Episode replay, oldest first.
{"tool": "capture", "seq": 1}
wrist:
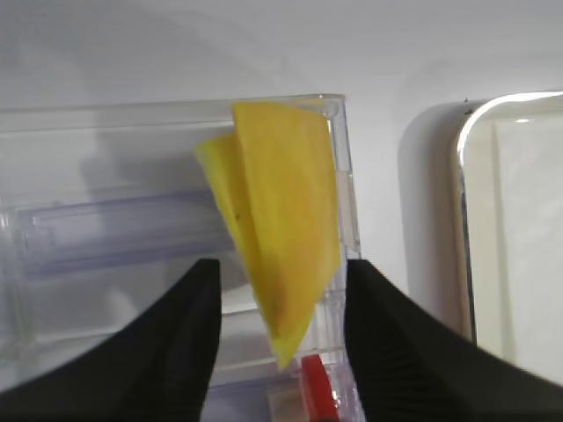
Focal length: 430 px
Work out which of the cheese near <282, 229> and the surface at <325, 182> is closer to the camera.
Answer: cheese near <282, 229>
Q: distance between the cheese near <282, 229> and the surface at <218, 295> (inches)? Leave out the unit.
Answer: 1.9
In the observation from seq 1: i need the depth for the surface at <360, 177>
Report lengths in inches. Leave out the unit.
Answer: 9.3
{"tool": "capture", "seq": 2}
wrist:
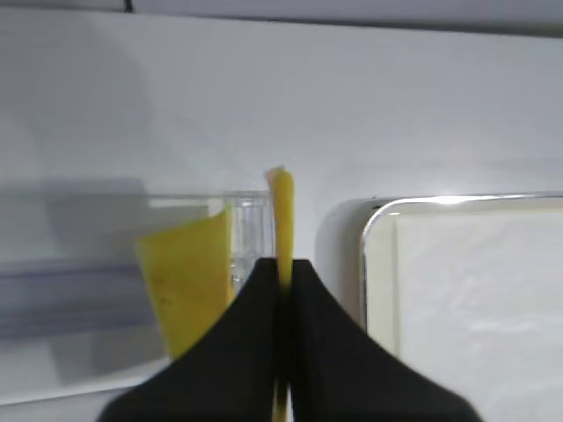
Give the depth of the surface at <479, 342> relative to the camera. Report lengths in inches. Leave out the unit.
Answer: 11.7
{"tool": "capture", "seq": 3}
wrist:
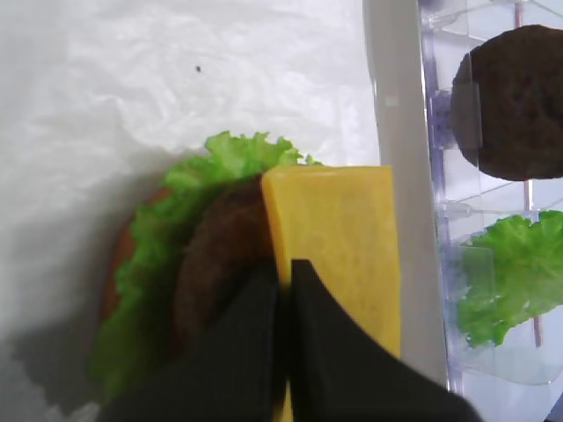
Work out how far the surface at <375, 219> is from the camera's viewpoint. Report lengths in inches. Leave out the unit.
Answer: 6.6
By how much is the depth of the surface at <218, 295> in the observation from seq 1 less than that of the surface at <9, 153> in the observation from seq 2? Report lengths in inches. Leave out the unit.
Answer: 4.6
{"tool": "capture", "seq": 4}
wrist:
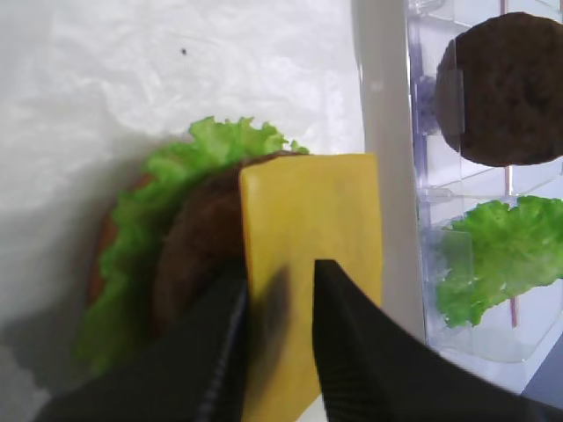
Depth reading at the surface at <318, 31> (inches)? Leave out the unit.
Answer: 8.3
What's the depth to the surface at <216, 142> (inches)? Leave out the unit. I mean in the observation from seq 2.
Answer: 10.0
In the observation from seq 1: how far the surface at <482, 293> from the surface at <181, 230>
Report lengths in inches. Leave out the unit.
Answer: 6.8
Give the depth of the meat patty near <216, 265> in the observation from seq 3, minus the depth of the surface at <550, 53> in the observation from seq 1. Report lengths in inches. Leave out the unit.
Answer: -4.7
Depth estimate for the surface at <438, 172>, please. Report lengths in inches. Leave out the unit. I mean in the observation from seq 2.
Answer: 11.3
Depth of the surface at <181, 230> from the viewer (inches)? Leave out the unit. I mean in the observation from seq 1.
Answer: 9.0
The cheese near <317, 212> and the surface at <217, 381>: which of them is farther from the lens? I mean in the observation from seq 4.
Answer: cheese near <317, 212>
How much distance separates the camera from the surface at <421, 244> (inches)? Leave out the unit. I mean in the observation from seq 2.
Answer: 11.3
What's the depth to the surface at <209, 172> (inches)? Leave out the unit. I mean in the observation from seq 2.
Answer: 10.0
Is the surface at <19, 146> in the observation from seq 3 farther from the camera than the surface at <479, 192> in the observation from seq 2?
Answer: No.
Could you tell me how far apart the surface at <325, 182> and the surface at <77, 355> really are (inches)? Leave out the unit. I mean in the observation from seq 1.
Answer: 6.4
